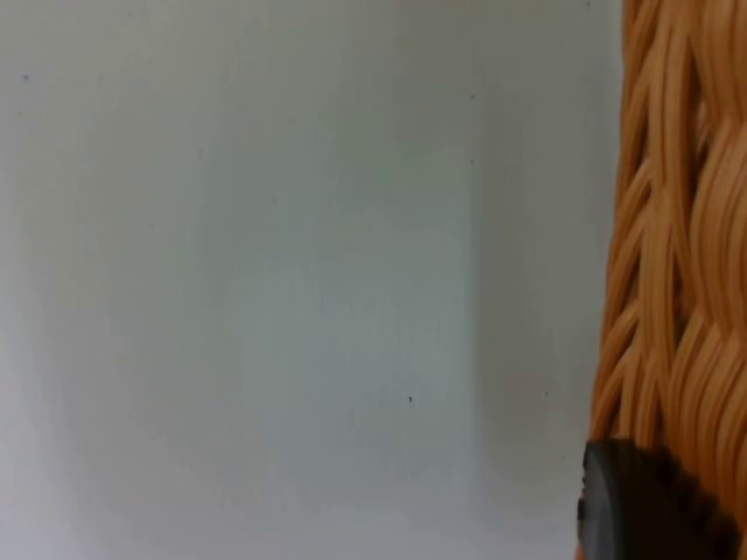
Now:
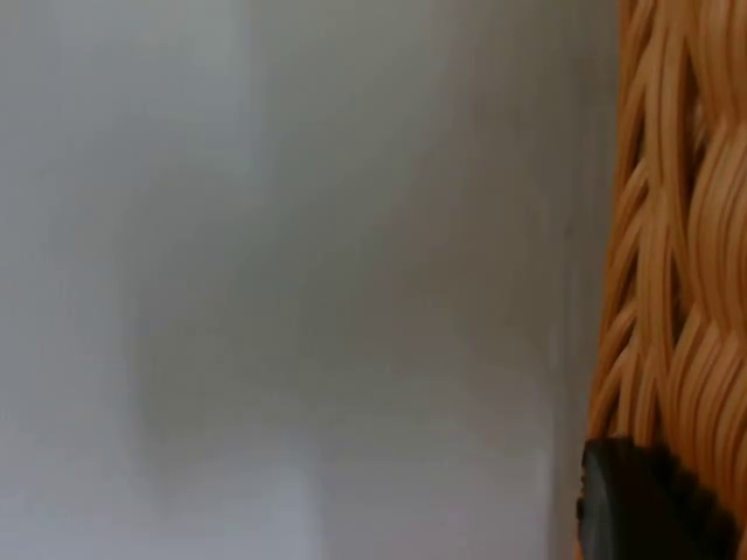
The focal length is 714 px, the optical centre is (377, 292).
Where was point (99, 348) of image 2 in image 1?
[365, 45]
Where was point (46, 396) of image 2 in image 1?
[340, 65]
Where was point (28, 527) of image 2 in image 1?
[326, 136]
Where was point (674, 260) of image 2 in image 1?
moved
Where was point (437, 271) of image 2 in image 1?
[526, 38]
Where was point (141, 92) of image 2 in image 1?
out of view
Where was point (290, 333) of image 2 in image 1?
[451, 58]
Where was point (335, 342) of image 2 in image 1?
[472, 69]
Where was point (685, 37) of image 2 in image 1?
moved
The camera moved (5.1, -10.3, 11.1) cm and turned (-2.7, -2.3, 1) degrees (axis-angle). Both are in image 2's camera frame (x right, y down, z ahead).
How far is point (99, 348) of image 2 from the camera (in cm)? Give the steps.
Same point in image 1: (365, 45)
Lens distortion: small
Without the rotation = (365, 45) rotated by (2.7, 2.3, -1) degrees = (389, 7)
Shift in y = 7 − 348 = -341 px
Pixels from centre = 7 − 292 = -285 px
Depth = (focal length × move down − pixels from centre × move ahead) ÷ shift = (714 × (-10.3) − (-285) × 11.1) ÷ (-341) = (-7354.2 − (-3163.5)) ÷ (-341) = -4190.7 ÷ (-341) = 12.3 cm
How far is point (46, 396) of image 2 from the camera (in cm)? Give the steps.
Same point in image 1: (340, 65)
Lens distortion: small
Without the rotation = (340, 65) rotated by (2.7, 2.3, -1) degrees = (364, 28)
Shift in y = 28 − 396 = -368 px
Pixels from centre = 28 − 292 = -264 px
Depth = (focal length × move down − pixels from centre × move ahead) ÷ shift = (714 × (-10.3) − (-264) × 11.1) ÷ (-368) = (-7354.2 − (-2930.4)) ÷ (-368) = -4423.8 ÷ (-368) = 12.0 cm
